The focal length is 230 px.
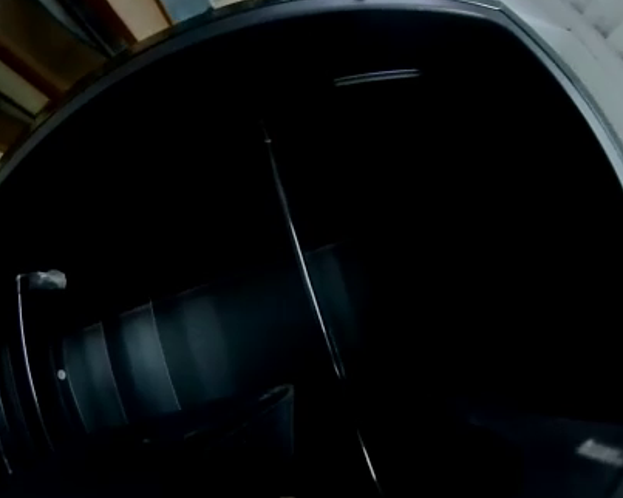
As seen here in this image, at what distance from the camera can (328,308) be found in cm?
34.0

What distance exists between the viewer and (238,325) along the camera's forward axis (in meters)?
0.339

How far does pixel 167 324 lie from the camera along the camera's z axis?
13.67 inches

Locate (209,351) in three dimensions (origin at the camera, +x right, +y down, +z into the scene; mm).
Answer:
(-163, 158, 333)

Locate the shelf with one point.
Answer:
(311, 299)

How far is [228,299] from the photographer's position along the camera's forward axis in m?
0.351

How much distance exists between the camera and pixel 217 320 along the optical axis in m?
0.344

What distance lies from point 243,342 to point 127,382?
0.827 ft

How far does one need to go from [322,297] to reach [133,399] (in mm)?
393

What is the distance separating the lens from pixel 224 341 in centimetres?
33.5

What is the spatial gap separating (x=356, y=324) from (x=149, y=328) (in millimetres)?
346

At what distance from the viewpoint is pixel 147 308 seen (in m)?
0.355

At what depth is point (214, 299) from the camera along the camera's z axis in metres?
0.353

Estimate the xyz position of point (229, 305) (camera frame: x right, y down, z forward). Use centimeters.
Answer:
(-12.8, 8.6, 34.8)

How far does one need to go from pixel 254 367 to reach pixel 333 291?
0.545ft
